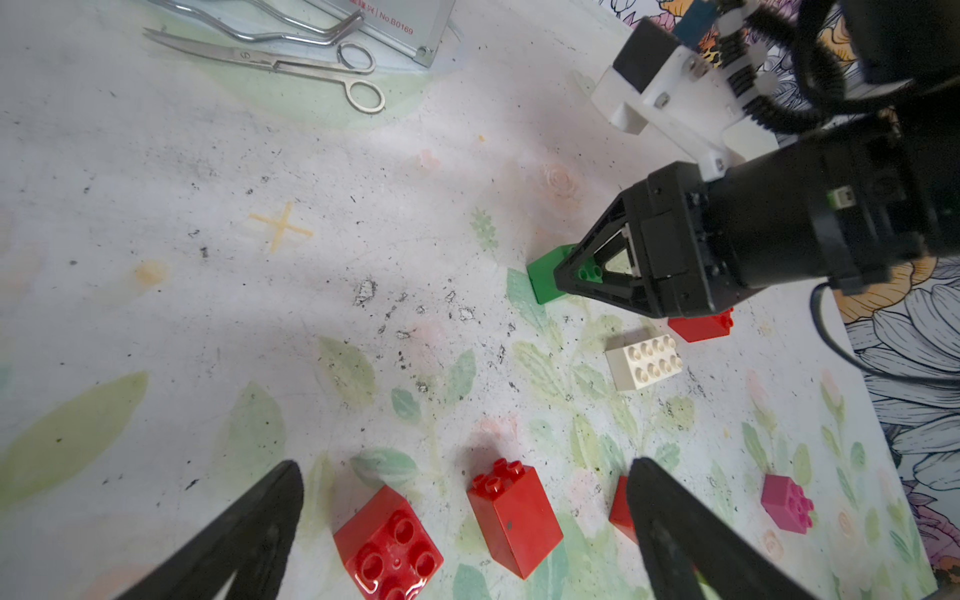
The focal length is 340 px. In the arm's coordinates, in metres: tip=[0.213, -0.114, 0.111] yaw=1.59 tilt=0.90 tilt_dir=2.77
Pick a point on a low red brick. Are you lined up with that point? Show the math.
Low red brick: at (386, 545)
Going straight down, the gripper lands at: (387, 450)
Gap right in the picture ≈ -0.006 m
Gap up in the picture ≈ -0.032 m
Picture right, in the arm's axes = (cos(yaw), sin(yaw)) = (cos(1.59), sin(1.59)) = (-0.019, 1.000)
Picture up, in the arm's axes = (-sin(yaw), cos(yaw)) = (-1.000, -0.019)
Move = gap right · picture right + gap up · picture up = -0.006 · (-0.019, 1.000) + (-0.032) · (-1.000, -0.019) = (0.032, -0.005) m
Goal = tip + move = (0.213, -0.114) + (0.032, -0.005) = (0.245, -0.119) m
Length of the move = √(0.032² + (-0.005)²) = 0.032 m
Lined up (within 0.02 m)? 0.032 ≥ 0.02, so no
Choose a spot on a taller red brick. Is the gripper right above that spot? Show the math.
Taller red brick: at (514, 519)
Going straight down, the gripper lands at: (387, 450)
Gap right in the picture ≈ 0.062 m
Gap up in the picture ≈ -0.032 m
Picture right, in the arm's axes = (cos(yaw), sin(yaw)) = (cos(1.59), sin(1.59)) = (-0.019, 1.000)
Picture up, in the arm's axes = (-sin(yaw), cos(yaw)) = (-1.000, -0.019)
Move = gap right · picture right + gap up · picture up = 0.062 · (-0.019, 1.000) + (-0.032) · (-1.000, -0.019) = (0.031, 0.063) m
Goal = tip + move = (0.213, -0.114) + (0.031, 0.063) = (0.244, -0.051) m
Length of the move = √(0.031² + 0.063²) = 0.070 m
Lined up (within 0.02 m)? 0.070 ≥ 0.02, so no
